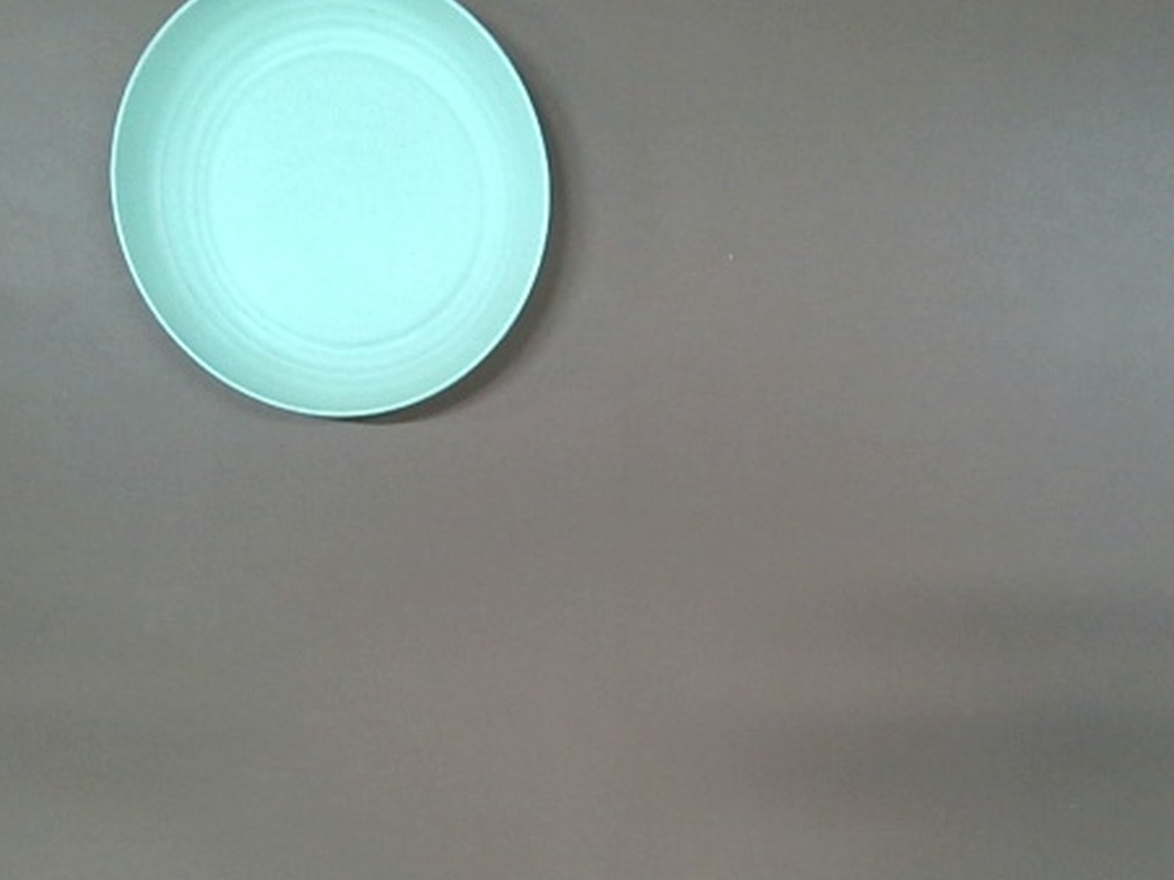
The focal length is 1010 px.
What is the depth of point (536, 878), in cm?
60.9
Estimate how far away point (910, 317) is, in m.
0.541
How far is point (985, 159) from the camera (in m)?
0.525
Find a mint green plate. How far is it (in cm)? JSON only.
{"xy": [333, 167], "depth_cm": 53.2}
